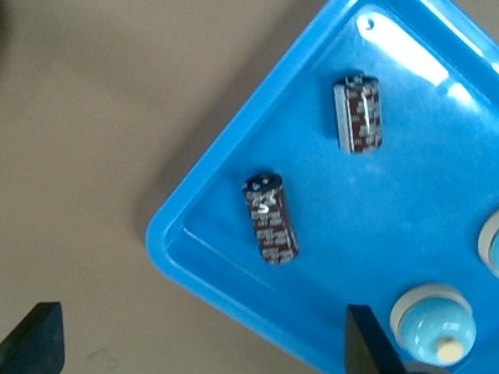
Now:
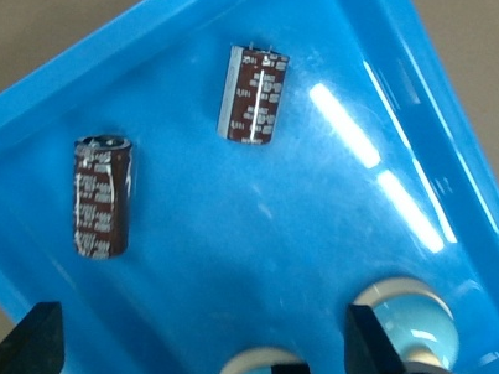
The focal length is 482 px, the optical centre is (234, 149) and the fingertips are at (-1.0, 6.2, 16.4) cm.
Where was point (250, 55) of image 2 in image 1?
[351, 90]
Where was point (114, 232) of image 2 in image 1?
[289, 241]
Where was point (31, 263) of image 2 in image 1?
[236, 279]
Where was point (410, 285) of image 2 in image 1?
out of view
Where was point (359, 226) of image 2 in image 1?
[467, 175]
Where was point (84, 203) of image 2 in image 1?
[263, 229]
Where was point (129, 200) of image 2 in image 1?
[290, 214]
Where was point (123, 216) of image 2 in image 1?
[290, 227]
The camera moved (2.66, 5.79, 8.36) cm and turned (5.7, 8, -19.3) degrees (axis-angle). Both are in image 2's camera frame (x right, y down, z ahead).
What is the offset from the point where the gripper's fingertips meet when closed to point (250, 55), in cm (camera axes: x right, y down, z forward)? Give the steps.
Same point in image 1: (351, 90)
Lens distortion: small
Without the rotation = (351, 90) rotated by (-5.7, -8, 19.3) degrees = (287, 168)
Shift in y = 168 - 55 = 113 px
Pixels from centre = 168 - 149 = 19 px
Depth = (focal length * move down - pixels from centre * move ahead) / shift = (482 * 5.79 - 19 * 8.36) / 113 = (2790.78 - 158.84) / 113 = 2631.94 / 113 = 23.3 cm
Right of the camera = (x - centre x) * depth / focal length = (250 - 234) * 23.3 / 482 = 0.8 cm
Down from the camera = (y - centre y) * depth / focal length = (55 - 149) * 23.3 / 482 = -4.5 cm
From the fingertips = (right, down, depth) - fingertips = (0.8, -4.5, 23.3) - (-1.0, 6.2, 16.4) = (1.8, -10.7, 6.9) cm
If I closed now, would that point be between the fingertips? no
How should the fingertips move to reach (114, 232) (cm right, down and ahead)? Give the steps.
Same point in image 1: (289, 241)
Lens distortion: small
Without the rotation = (289, 241) rotated by (-5.7, -8, 19.3) degrees = (181, 293)
Shift in x = 181 - 114 = 67 px
Pixels from centre = 181 - 234 = -53 px
Depth = (focal length * move right - pixels from centre * move ahead) / shift = (482 * 2.66 - (-53) * 8.36) / 67 = (1282.12 - (-443.08)) / 67 = 1725.2 / 67 = 25.7 cm
Right of the camera = (x - centre x) * depth / focal length = (114 - 234) * 25.7 / 482 = -6.4 cm
Down from the camera = (y - centre y) * depth / focal length = (232 - 149) * 25.7 / 482 = 4.4 cm
From the fingertips = (right, down, depth) - fingertips = (-6.4, 4.4, 25.7) - (-1.0, 6.2, 16.4) = (-5.4, -1.8, 9.3) cm
If I closed now, would that point be between the fingertips? no
